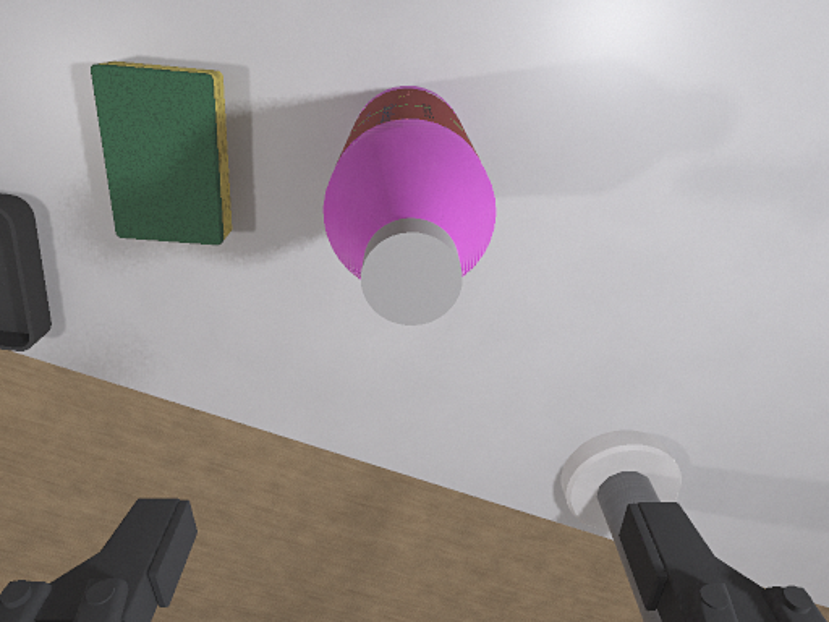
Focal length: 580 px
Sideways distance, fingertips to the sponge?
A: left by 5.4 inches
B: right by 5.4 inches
A
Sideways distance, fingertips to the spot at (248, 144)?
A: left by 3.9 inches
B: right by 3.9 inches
A
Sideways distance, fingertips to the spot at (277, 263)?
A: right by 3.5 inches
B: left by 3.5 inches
B
